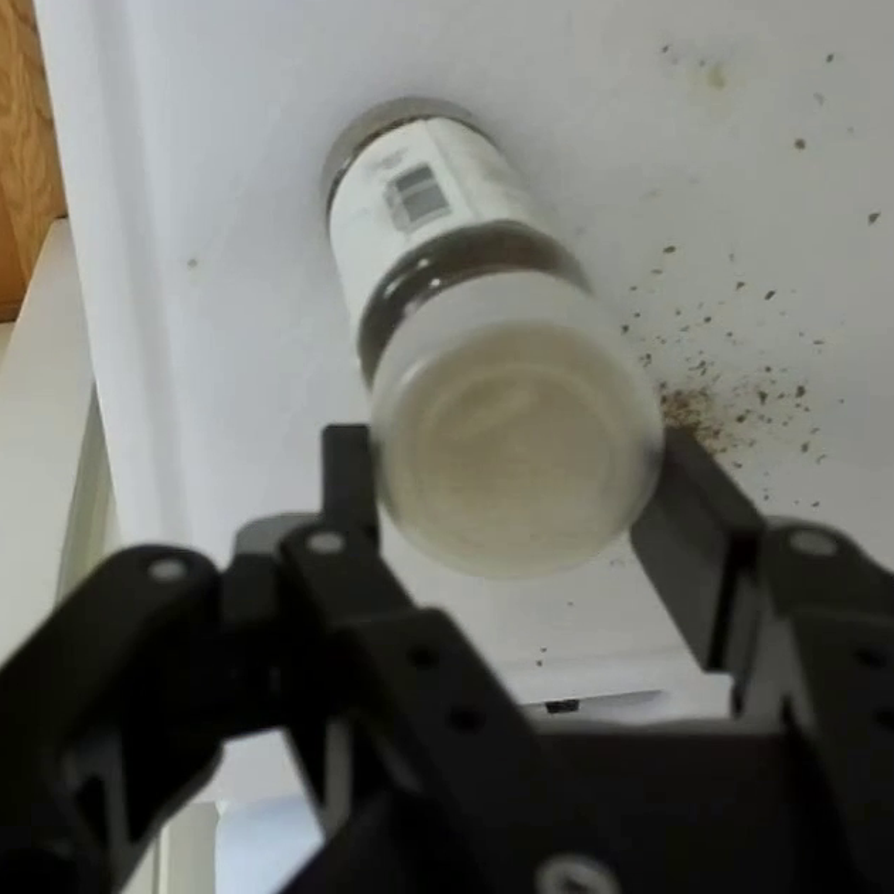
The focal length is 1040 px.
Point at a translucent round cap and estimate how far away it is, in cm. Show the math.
Pixel: (513, 400)
Edge pixels: (500, 274), (534, 573)
Span in pixels = √((534 - 500)² + (573 - 274)²) = 301 px
True span ≈ 4.8 cm
Depth = focal length · true span / span in pixels = 1040 · 4.8 / 301 = 16.6 cm
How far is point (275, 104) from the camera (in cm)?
24.9
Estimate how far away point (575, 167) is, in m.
0.263
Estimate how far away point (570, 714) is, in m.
0.382
